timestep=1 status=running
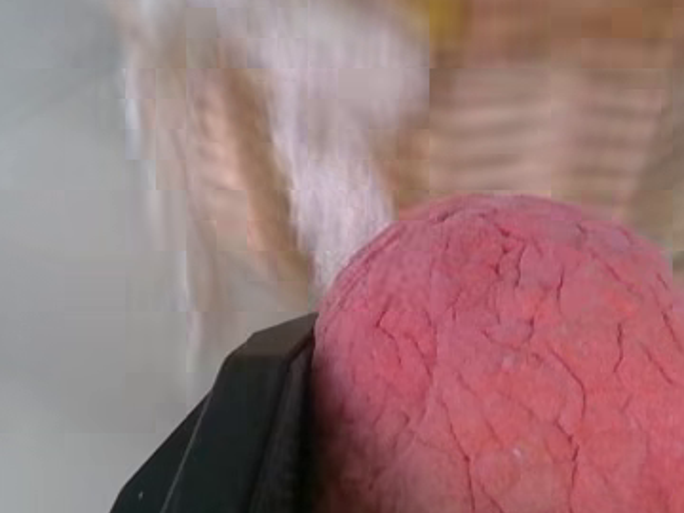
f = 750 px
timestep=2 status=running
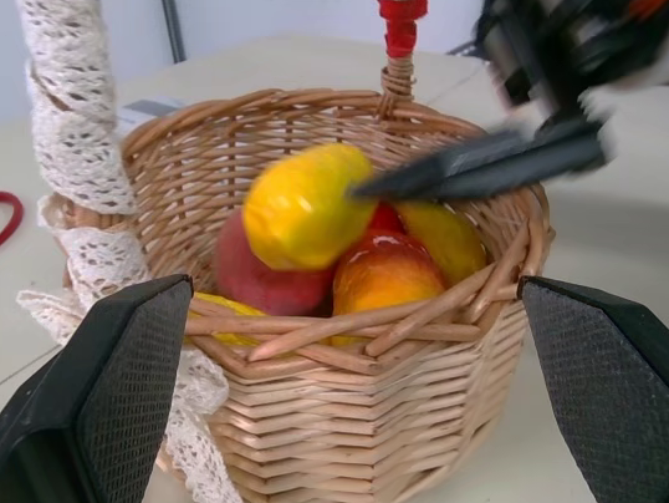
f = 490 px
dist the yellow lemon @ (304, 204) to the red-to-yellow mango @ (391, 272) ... 42 millimetres.
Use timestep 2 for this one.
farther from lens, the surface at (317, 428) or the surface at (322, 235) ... The surface at (322, 235).
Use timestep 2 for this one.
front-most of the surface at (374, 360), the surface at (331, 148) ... The surface at (374, 360).
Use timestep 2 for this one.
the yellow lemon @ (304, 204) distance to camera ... 190 millimetres.
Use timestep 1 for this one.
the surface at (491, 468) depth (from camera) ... 64 millimetres.
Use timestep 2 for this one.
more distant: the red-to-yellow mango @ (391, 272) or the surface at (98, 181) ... The red-to-yellow mango @ (391, 272).
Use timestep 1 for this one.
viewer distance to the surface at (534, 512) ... 62 millimetres.
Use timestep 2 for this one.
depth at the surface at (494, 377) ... 175 millimetres.
